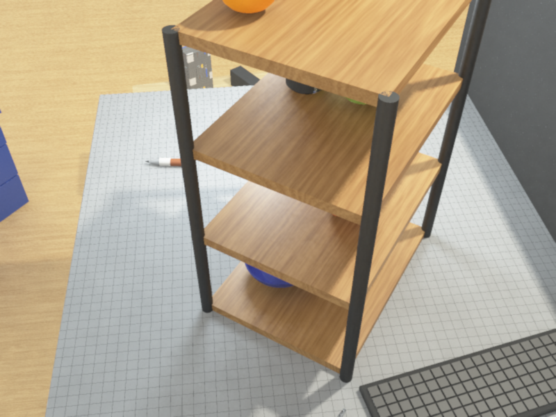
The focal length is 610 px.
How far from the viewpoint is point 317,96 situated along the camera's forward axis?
37.13 inches

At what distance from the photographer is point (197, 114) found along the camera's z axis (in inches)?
60.90

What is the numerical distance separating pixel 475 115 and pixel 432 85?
2.086 ft

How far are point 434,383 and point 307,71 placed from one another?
588mm

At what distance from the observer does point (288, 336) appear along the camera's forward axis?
1054 millimetres

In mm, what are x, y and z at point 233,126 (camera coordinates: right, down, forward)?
(-64, -119, 887)

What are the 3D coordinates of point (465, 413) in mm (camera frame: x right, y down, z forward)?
(293, 322, 953)

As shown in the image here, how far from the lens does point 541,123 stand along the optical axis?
125.0 cm

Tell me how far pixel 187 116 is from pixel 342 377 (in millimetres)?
500

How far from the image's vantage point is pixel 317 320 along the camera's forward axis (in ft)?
3.53

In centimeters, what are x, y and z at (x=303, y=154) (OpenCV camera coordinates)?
(3.5, -7.5, 84.2)

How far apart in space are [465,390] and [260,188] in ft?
1.55

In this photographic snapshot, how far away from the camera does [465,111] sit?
5.109ft

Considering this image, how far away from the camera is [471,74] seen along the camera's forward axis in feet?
3.20

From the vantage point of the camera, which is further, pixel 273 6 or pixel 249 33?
pixel 273 6

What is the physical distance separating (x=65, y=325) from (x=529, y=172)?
0.99 meters

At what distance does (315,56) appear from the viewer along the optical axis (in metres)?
0.68

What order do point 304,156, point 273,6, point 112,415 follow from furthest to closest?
point 112,415, point 304,156, point 273,6

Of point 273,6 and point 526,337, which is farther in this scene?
point 526,337

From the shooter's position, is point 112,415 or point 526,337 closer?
point 112,415

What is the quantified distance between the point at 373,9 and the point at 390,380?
1.918ft

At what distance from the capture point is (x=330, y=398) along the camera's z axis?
989 millimetres

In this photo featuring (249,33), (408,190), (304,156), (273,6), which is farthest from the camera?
(408,190)
